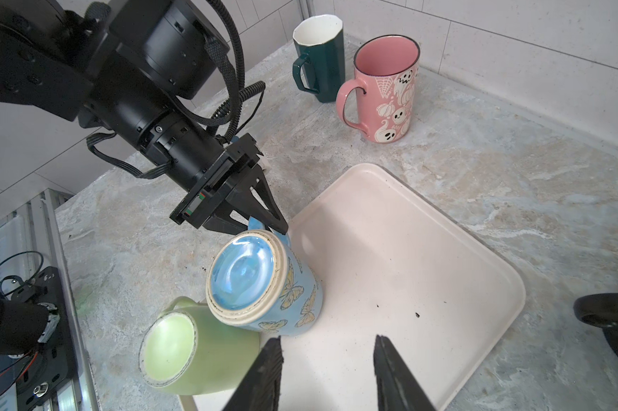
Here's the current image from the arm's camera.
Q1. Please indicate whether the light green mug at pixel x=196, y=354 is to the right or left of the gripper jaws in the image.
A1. left

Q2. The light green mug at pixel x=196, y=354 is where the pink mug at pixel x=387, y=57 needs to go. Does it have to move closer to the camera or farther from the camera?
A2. closer

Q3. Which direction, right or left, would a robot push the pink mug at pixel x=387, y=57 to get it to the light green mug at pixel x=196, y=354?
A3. left

